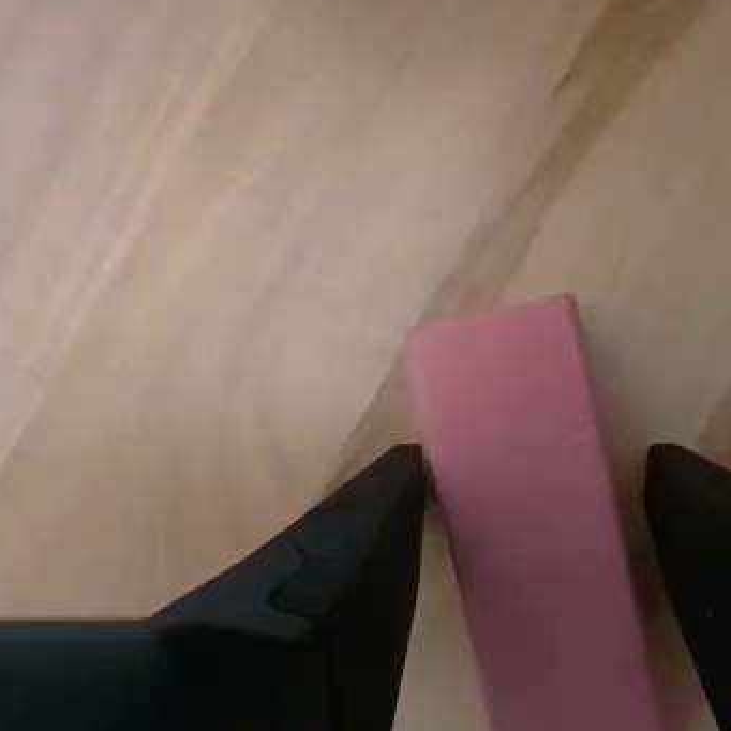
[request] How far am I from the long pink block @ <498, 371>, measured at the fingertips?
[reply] 26 mm
